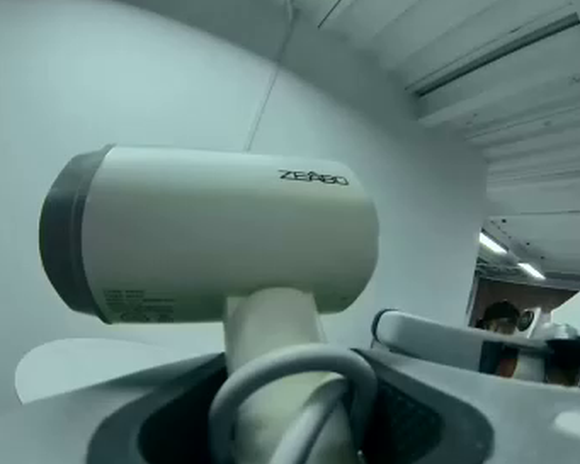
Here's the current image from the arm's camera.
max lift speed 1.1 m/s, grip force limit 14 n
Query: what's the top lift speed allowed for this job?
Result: 1.1 m/s
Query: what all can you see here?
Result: there's a pale hair dryer with a grey end and a looped cord, a white and grey surface under it, a pale wall, a white ceiling with lights, and what looks like a person in the background.
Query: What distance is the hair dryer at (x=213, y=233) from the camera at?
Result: The hair dryer at (x=213, y=233) lies at roughly 3.7 inches from the camera.
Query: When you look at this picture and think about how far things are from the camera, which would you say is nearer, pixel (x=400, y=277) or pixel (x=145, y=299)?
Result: Between pixel (x=145, y=299) and pixel (x=400, y=277), the nearer to the camera turns out to be pixel (x=145, y=299).
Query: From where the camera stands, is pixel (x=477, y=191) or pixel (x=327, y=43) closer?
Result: In this photo, of pixel (x=477, y=191) and pixel (x=327, y=43), the one closer to the camera is pixel (x=327, y=43).
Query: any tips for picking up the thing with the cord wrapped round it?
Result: grip it gently by the body and make sure the looped cord doesn't snag as you lift.
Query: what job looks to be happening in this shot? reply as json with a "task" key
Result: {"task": "handling or storing a hair dryer in a holder"}
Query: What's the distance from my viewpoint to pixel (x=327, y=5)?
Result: The distance from the camera to pixel (x=327, y=5) is 43.2 inches.
